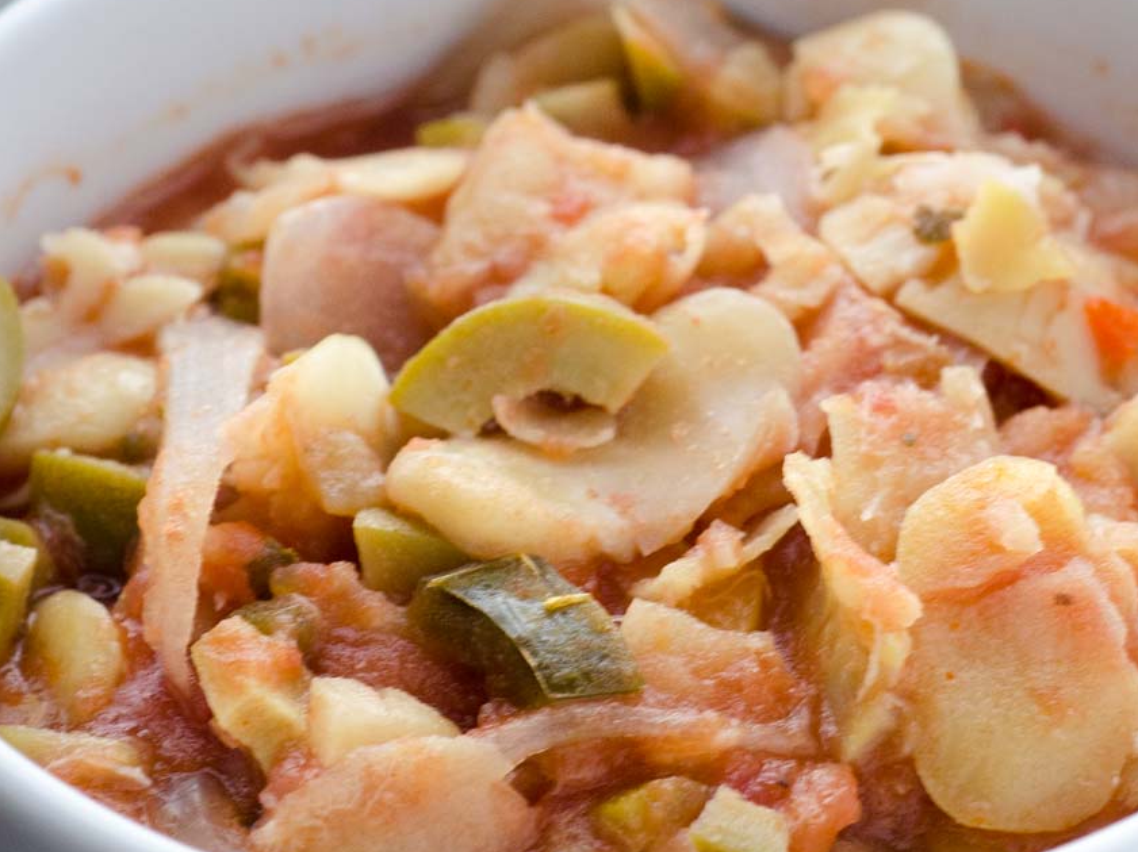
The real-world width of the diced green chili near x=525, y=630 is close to 0.01 m.
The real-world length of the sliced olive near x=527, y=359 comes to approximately 0.02 m.
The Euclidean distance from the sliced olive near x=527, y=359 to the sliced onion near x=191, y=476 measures 0.03 m.
